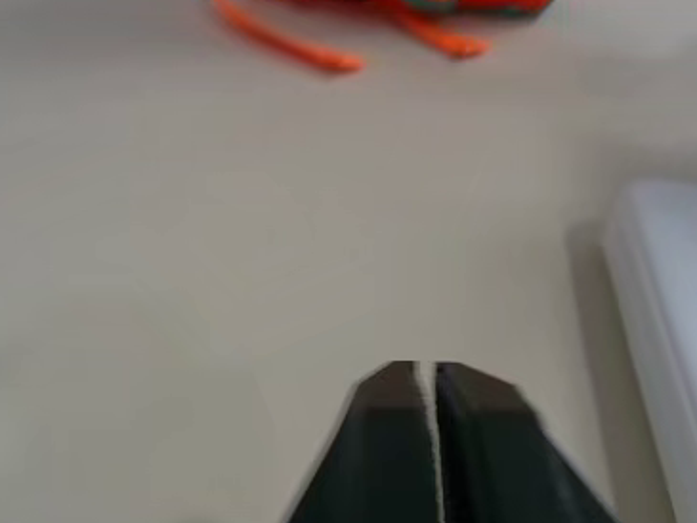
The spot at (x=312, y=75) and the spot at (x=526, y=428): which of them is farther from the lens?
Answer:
The spot at (x=312, y=75) is further.
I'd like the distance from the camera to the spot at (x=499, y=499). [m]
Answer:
0.064 metres from the camera.
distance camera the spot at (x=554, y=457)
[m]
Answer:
It's about 0.070 metres away.
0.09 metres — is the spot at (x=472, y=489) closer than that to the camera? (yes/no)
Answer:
yes
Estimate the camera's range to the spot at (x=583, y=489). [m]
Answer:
The depth is 0.068 metres.
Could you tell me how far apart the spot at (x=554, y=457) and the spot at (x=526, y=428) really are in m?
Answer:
About 0.004 metres, straight-line.
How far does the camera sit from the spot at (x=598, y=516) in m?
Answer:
0.065 metres.
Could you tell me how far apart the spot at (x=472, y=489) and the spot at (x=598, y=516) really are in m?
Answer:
Around 0.012 metres, point to point.
